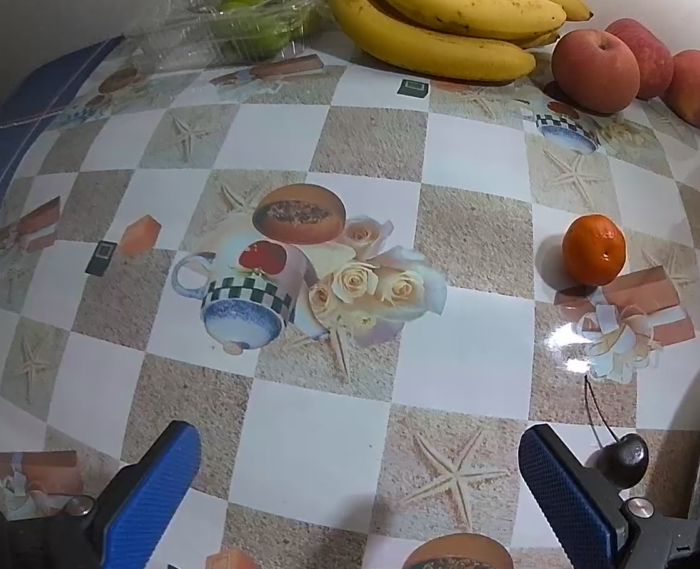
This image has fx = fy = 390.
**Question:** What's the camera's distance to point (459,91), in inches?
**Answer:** About 9.9in

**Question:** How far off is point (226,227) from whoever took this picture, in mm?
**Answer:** About 215mm

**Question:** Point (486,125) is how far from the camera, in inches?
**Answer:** About 9.2in

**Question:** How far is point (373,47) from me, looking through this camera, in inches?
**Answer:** About 10.0in

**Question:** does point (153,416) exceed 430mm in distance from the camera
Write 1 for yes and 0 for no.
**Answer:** 0

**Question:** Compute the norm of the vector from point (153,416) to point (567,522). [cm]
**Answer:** About 18.7cm

